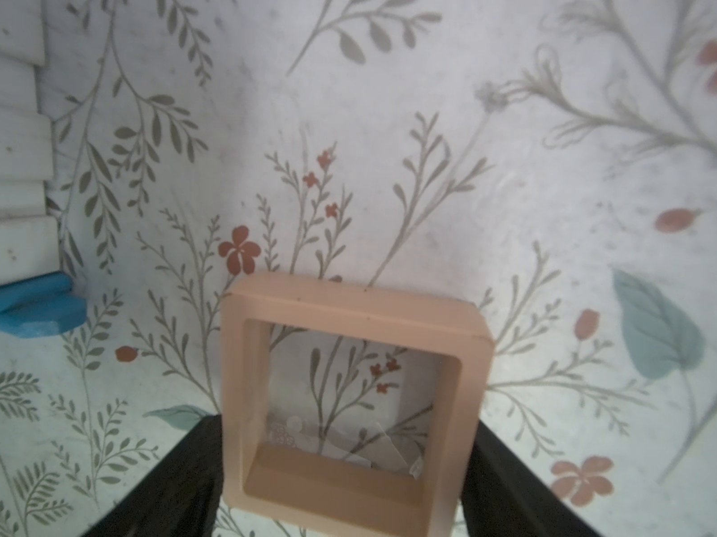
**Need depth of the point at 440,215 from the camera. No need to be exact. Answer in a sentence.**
The z-distance from the camera to the point at 440,215 is 0.09 m.

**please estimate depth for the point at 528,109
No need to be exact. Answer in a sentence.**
The distance between the lens and the point at 528,109 is 0.08 m.

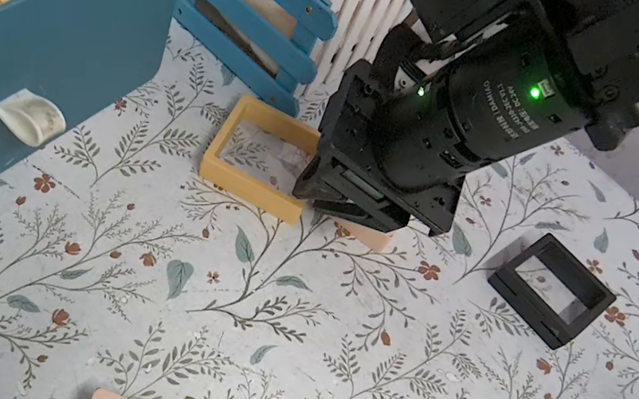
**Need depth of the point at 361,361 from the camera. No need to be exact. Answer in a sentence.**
The z-distance from the camera to the point at 361,361 is 0.40 m.

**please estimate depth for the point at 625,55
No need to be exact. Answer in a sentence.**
The distance between the lens and the point at 625,55 is 0.27 m.

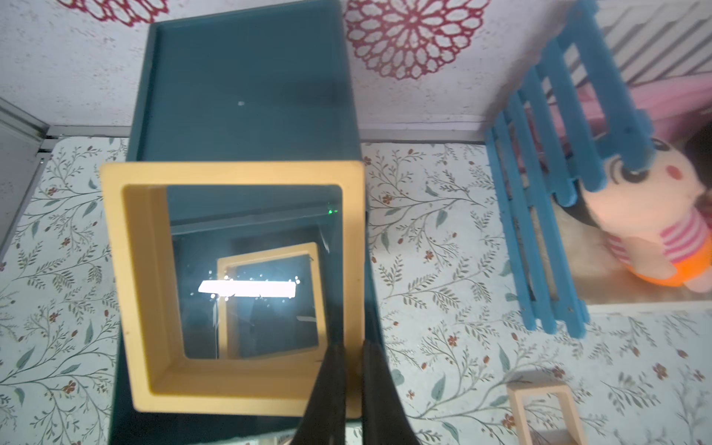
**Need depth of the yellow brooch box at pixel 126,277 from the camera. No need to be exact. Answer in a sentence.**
The z-distance from the camera to the yellow brooch box at pixel 126,277 is 0.10 m.

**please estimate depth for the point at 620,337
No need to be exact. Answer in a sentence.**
The distance between the lens and the point at 620,337 is 0.34 m.

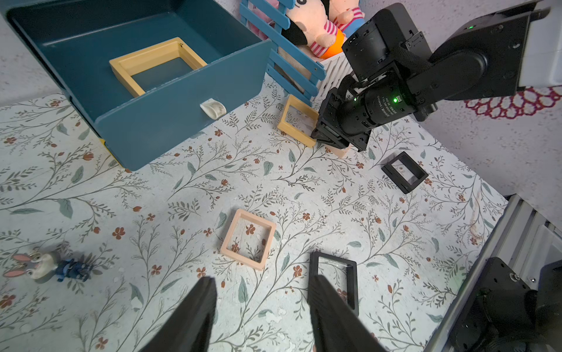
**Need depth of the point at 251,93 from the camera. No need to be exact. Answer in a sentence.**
The z-distance from the camera to the point at 251,93 is 0.25 m.

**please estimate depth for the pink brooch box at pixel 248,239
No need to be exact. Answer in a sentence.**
The distance between the lens and the pink brooch box at pixel 248,239 is 0.32 m.

